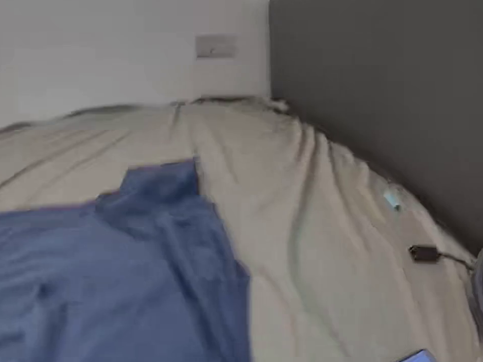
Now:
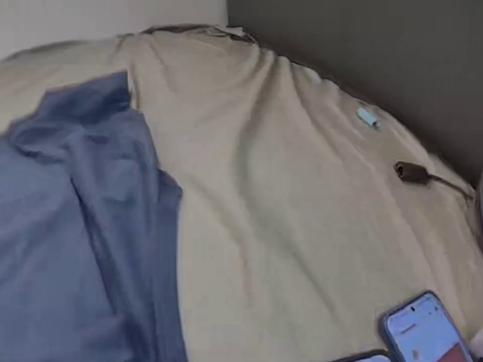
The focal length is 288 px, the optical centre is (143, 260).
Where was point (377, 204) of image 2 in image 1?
[390, 281]
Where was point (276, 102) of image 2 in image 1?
[318, 190]
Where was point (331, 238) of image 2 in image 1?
[353, 310]
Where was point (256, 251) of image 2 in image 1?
[301, 321]
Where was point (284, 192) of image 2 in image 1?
[321, 275]
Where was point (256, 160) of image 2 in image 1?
[302, 248]
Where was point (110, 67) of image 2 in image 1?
[176, 146]
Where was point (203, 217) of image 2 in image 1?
[265, 295]
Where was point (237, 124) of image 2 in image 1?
[287, 214]
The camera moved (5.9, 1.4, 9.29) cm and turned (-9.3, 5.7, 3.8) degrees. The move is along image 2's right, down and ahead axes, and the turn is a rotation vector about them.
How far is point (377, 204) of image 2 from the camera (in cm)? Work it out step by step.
Match in image 1: (390, 281)
Lens distortion: too large to triangulate
Depth ≈ 22.1 cm
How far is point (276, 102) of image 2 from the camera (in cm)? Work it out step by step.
Match in image 1: (318, 190)
Lens distortion: too large to triangulate
Depth ≈ 35.3 cm
